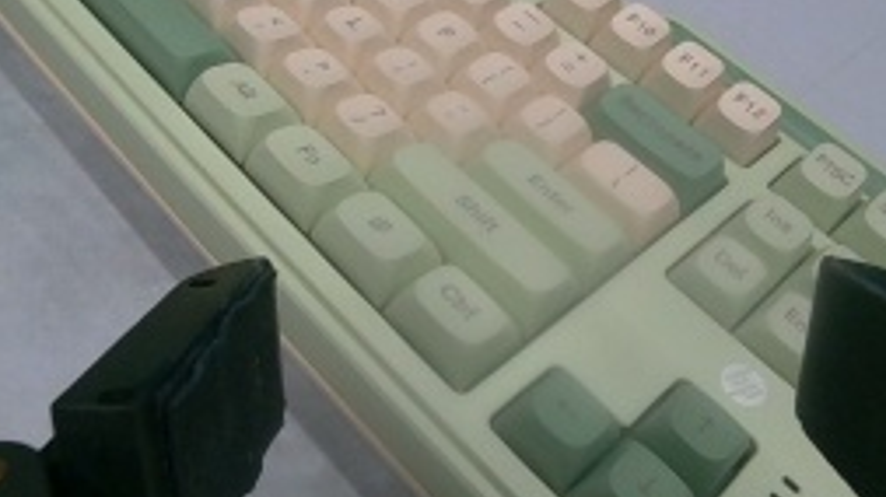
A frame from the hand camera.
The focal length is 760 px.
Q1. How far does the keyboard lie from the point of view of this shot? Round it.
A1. 0.17 m.

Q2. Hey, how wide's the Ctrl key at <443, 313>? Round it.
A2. 0.02 m.

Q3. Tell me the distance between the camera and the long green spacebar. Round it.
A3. 0.18 m.

